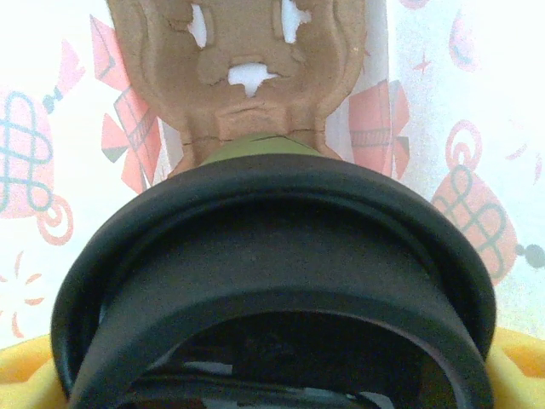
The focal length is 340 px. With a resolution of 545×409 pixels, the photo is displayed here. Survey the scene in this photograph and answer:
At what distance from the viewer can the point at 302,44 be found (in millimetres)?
151

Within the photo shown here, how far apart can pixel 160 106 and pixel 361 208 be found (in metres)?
0.124

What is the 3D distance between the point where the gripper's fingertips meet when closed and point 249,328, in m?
0.029

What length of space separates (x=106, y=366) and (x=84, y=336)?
0.073 feet

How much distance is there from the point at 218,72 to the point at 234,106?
0.018m

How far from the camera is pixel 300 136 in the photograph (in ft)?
0.537

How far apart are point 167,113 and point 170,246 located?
111mm

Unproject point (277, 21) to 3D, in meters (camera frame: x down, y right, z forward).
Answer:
(-0.081, 0.004, 0.146)

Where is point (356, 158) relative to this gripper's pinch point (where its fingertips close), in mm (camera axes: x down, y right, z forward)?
(-60, 44, 82)

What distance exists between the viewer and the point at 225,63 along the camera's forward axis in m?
0.156

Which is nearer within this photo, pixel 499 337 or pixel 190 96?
pixel 499 337

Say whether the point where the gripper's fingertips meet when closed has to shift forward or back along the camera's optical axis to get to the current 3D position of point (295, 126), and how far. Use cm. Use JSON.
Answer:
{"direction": "forward", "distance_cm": 6.8}

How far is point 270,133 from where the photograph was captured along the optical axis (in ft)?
0.527

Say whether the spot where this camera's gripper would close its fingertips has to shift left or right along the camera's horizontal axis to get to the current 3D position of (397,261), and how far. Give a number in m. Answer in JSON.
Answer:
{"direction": "right", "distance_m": 0.022}

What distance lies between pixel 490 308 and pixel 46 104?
0.613 ft

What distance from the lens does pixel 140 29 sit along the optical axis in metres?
0.137

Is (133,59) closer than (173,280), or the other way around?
(173,280)

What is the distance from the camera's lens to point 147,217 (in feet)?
0.198

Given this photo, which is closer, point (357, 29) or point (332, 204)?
point (332, 204)

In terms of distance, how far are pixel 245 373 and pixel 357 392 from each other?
0.081 feet

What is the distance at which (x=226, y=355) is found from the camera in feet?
0.217

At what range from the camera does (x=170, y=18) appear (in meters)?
0.140

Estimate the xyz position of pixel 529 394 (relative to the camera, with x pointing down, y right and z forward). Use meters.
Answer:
(0.031, 0.043, 0.054)

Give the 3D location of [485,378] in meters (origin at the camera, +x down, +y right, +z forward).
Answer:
(0.029, 0.037, 0.056)

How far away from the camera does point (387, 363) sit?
2.72 inches
